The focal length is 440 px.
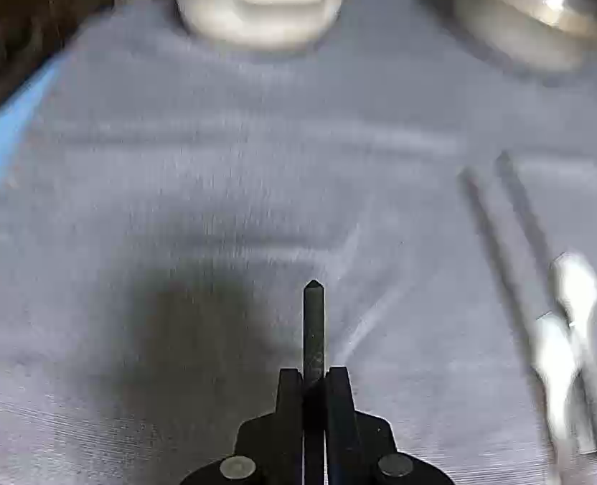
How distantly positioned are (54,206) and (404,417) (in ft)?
0.855

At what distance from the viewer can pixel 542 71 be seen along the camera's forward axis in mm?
437

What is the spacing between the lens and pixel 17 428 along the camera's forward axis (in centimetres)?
18.9

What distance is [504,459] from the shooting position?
204 millimetres

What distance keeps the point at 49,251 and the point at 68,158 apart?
0.276 ft

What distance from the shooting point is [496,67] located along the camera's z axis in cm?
43.0

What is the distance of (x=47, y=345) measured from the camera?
0.717 ft

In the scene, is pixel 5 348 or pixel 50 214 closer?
pixel 5 348

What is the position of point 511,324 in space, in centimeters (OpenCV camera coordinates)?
(13.5, 5.1, 25.3)

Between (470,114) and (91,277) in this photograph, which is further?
(470,114)

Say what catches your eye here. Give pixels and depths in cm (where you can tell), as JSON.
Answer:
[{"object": "grey cloth", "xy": [235, 178], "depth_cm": 29.8}, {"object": "single dark chopstick", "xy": [314, 328]}]

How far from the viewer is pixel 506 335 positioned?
0.248 metres

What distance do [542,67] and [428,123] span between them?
217 millimetres

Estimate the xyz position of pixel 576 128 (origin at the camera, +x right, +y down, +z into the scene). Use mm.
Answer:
(289, -123, 384)

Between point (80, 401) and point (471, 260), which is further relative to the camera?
point (471, 260)

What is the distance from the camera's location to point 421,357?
0.237 meters

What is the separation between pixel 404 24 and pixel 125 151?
34.9cm

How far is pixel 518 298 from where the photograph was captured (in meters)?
0.264
